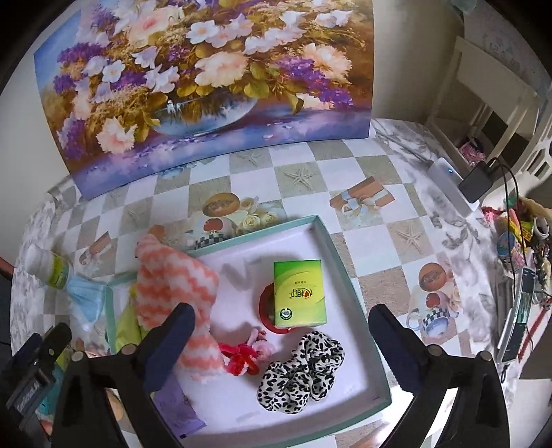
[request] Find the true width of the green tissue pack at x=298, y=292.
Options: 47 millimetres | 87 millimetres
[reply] 47 millimetres
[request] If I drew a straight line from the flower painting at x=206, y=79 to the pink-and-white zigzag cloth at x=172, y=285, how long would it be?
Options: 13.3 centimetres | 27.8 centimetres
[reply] 27.8 centimetres
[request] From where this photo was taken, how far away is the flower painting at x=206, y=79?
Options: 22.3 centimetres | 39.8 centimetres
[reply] 22.3 centimetres
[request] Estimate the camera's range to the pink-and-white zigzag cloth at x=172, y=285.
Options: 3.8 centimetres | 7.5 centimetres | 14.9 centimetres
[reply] 14.9 centimetres
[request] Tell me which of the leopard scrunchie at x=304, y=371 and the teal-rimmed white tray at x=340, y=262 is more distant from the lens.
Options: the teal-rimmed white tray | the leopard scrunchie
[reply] the teal-rimmed white tray
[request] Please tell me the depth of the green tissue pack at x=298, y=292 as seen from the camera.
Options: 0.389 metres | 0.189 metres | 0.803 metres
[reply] 0.189 metres
